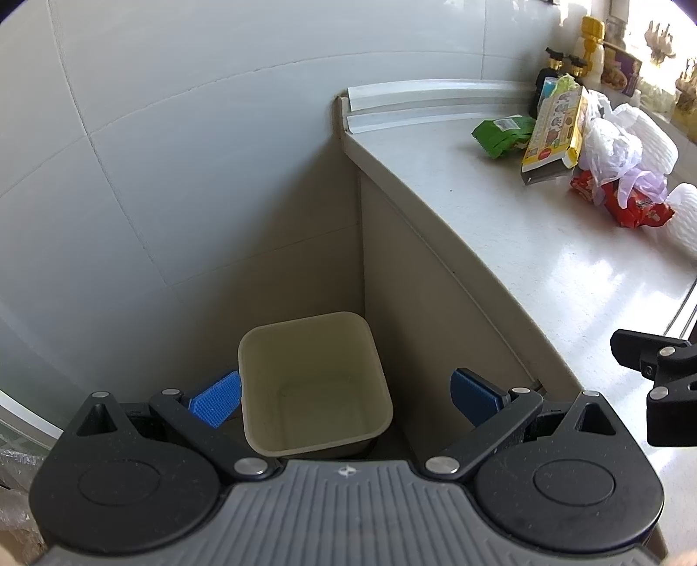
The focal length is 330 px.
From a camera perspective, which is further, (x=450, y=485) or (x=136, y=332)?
(x=136, y=332)

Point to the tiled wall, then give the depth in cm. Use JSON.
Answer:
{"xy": [153, 153], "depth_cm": 31.4}

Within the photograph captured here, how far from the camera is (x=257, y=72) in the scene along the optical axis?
12.17 inches

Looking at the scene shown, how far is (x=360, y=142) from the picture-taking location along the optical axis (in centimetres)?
37.6

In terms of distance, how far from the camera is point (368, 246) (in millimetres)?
551

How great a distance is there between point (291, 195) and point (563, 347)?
1.332 ft

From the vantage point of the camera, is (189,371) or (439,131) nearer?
(439,131)

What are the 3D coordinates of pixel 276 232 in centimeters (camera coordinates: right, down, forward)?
(-12.0, -9.4, 49.4)

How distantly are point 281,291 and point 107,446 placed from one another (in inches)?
21.00

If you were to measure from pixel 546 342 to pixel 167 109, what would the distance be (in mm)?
440

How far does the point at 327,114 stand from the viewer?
0.390m

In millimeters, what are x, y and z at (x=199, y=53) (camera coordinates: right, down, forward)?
(-174, -271, 256)

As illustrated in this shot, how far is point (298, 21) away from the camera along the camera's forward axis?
0.919ft

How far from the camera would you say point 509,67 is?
39.9 centimetres

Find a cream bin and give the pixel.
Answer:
(314, 383)

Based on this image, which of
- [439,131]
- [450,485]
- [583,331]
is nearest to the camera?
[450,485]

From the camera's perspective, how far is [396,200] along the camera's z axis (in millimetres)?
336

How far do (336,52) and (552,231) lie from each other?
0.333 meters

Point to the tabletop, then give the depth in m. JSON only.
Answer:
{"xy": [501, 227], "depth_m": 0.258}

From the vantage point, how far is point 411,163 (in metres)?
0.332
